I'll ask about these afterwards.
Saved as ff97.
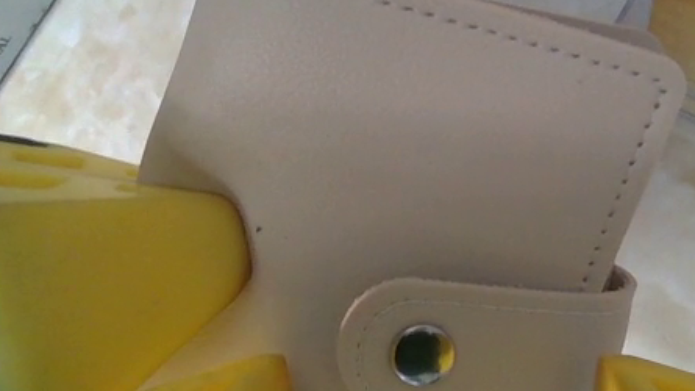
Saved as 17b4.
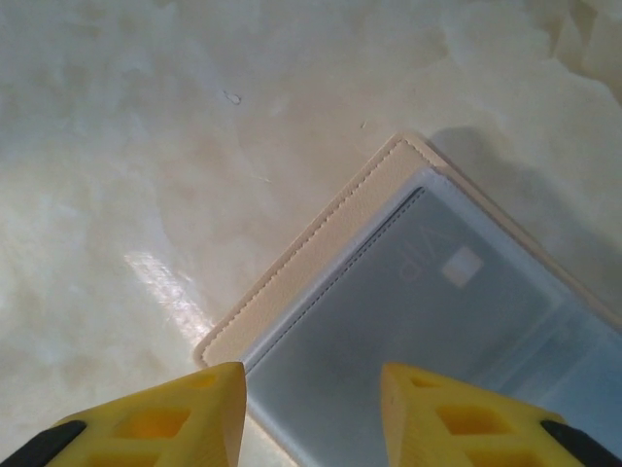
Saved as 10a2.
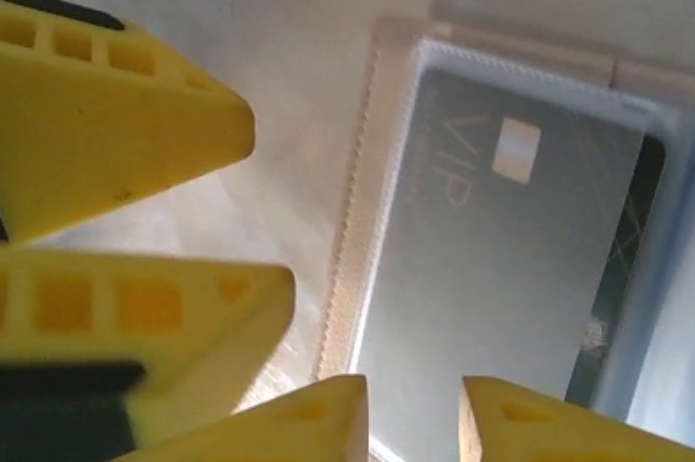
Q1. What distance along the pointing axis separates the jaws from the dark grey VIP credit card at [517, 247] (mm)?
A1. 46

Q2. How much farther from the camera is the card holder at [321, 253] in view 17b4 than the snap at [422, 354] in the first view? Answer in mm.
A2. 42

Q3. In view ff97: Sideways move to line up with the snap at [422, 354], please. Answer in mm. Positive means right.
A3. -3

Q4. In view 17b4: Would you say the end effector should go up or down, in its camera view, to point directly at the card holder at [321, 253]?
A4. up

